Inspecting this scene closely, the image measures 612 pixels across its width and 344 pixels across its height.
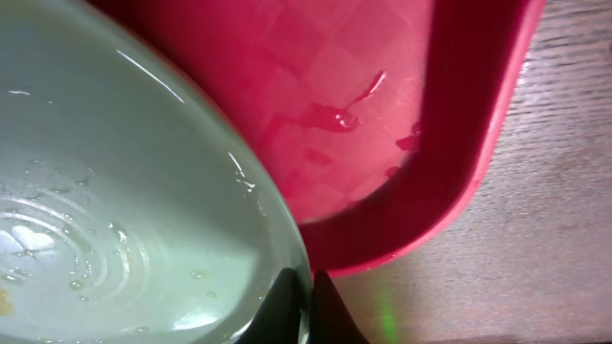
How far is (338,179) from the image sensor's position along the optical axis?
10.4cm

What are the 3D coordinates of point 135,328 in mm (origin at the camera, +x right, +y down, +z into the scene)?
(-69, 65, 127)

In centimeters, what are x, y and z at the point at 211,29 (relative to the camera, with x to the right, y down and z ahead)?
(-2.1, -3.3, 7.2)

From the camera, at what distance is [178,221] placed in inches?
4.01

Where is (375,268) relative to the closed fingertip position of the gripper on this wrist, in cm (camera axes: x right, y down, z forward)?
(3.4, 1.2, 5.2)

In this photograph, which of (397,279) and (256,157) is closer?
(256,157)

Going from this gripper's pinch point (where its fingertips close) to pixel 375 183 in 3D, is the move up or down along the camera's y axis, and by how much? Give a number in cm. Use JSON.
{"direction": "up", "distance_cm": 3.0}

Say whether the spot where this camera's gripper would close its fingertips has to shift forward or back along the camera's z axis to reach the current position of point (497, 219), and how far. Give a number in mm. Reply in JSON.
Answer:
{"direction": "forward", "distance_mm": 29}

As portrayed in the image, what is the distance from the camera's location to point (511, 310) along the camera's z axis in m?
0.180

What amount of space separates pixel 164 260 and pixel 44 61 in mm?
70

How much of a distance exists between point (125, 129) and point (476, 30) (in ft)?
0.299

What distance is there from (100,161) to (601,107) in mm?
147

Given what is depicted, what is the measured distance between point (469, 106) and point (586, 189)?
7.6cm

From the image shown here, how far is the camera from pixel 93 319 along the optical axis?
124 millimetres

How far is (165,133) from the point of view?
0.086 meters

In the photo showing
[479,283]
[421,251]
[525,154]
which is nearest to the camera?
[525,154]

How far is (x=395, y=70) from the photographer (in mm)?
79

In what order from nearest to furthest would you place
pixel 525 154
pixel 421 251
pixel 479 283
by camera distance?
pixel 525 154 < pixel 421 251 < pixel 479 283

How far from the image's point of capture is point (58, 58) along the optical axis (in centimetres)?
7.4

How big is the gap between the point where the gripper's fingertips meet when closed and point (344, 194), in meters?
0.033

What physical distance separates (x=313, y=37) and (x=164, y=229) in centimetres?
7.7

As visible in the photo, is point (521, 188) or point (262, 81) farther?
point (521, 188)

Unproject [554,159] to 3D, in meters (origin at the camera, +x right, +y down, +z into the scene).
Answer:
(0.084, -0.004, 0.103)

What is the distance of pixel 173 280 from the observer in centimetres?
11.5

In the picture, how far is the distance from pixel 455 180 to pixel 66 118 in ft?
0.354

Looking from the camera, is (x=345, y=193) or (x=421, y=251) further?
(x=421, y=251)

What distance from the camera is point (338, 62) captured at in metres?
0.078
